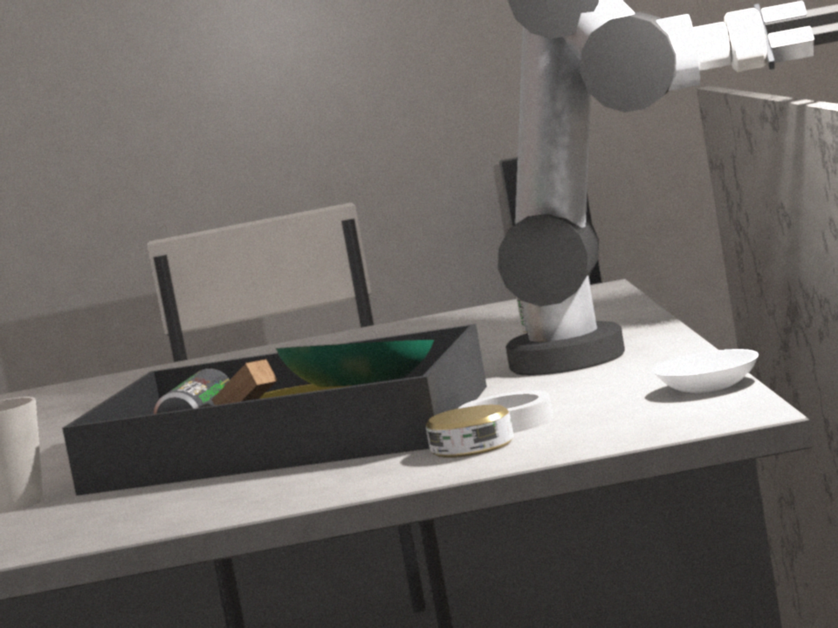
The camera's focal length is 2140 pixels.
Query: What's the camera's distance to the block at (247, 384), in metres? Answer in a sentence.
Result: From the look of it, the block at (247, 384) is 2.27 meters from the camera.
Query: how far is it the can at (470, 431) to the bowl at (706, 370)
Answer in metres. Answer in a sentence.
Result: The estimated distance from the bowl at (706, 370) to the can at (470, 431) is 0.31 meters.
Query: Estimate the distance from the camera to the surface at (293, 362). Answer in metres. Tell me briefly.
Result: The depth of the surface at (293, 362) is 2.31 meters.
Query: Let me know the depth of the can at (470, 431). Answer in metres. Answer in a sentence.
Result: The picture puts the can at (470, 431) at a depth of 2.11 meters.
